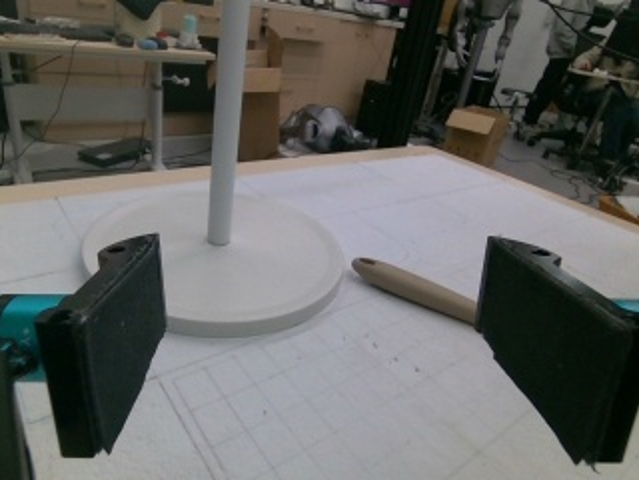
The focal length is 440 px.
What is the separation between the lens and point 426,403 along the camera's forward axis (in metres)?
0.26

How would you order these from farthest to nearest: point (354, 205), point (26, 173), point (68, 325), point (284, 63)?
point (284, 63) → point (26, 173) → point (354, 205) → point (68, 325)

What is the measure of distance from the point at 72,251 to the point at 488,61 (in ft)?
13.44

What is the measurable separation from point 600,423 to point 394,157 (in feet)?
2.18

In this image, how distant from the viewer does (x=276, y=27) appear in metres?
2.71

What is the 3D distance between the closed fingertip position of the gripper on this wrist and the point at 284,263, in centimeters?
23.2

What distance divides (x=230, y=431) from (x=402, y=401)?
10.0 cm

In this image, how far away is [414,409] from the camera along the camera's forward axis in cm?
25.2

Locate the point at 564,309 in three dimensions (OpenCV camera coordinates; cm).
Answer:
(4.1, 1.2, 7.7)

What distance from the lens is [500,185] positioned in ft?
2.18

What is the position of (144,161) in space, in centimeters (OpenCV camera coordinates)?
(-91.0, -41.1, 218.1)

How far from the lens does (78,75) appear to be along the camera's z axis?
207.0 centimetres

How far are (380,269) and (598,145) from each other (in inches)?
160.94

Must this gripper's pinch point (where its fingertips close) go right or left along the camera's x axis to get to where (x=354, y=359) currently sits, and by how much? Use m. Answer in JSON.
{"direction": "right", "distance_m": 0.023}

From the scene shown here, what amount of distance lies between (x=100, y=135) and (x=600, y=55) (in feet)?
11.72

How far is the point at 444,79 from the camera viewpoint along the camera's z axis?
12.451 ft

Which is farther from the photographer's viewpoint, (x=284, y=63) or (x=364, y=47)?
(x=364, y=47)

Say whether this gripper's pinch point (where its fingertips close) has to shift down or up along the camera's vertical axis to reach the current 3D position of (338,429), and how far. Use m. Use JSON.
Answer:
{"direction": "down", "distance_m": 0.092}

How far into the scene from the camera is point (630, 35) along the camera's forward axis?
3.26m

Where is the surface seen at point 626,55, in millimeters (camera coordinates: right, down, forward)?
(2124, -1288, 3208)

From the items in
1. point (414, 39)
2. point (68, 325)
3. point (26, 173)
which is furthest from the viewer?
point (26, 173)

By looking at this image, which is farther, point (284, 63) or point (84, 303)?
point (284, 63)

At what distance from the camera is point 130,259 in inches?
3.28

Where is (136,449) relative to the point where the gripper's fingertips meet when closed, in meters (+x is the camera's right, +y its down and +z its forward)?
(-0.085, 0.091, 0.083)

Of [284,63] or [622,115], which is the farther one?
[622,115]

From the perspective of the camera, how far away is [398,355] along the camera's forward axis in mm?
290

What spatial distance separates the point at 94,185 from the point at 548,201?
0.58 m
